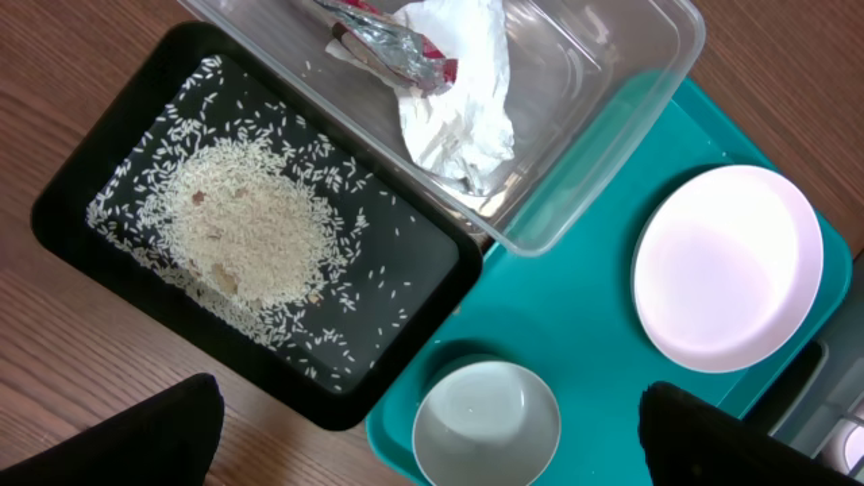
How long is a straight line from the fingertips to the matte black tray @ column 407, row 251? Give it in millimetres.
The gap is 269 millimetres.
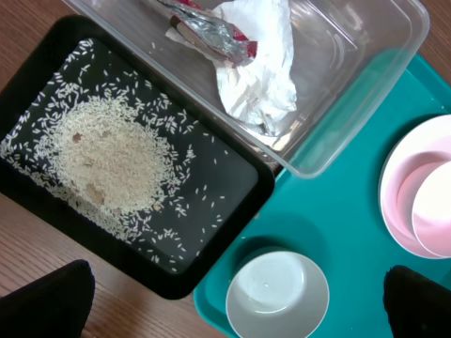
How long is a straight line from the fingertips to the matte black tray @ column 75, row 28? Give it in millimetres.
The gap is 333 millimetres.
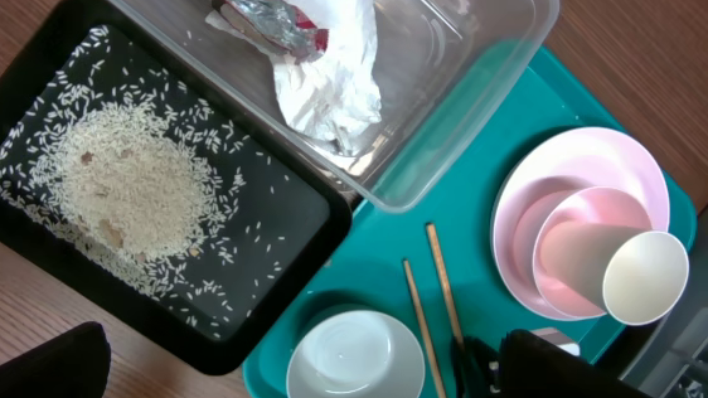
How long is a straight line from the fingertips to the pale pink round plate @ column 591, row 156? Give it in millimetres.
The gap is 407 millimetres.
